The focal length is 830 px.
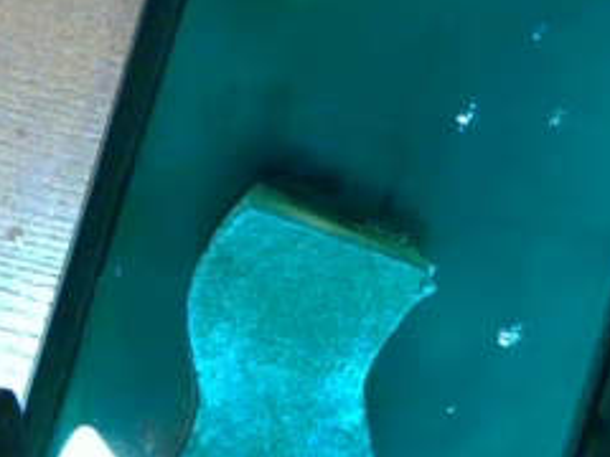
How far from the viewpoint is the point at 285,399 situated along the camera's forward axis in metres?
0.261

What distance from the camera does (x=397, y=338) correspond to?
28.9 cm

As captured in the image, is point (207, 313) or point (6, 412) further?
point (207, 313)

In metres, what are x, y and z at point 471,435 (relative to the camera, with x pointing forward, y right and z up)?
(0.295, 0.059, -0.072)

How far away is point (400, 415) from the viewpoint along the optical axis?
293 mm

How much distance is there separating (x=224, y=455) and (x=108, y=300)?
2.49 inches

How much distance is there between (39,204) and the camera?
27.6cm

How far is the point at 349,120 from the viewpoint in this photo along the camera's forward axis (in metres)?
0.277

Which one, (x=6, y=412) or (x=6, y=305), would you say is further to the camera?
(x=6, y=305)

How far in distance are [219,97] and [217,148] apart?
17mm

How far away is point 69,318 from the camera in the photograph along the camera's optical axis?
0.883 feet

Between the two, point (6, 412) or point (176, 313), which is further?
point (176, 313)

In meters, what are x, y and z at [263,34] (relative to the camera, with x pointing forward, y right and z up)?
(0.271, -0.014, 0.065)

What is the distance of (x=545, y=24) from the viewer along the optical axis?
0.277m

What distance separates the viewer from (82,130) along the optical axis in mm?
274

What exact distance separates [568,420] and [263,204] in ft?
0.452

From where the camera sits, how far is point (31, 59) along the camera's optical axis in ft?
0.884

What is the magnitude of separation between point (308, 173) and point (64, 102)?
8.4cm

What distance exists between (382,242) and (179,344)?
0.254 feet

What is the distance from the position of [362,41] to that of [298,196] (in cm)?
5.6

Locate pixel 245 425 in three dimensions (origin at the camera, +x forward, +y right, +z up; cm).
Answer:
(26.2, -1.8, -6.0)
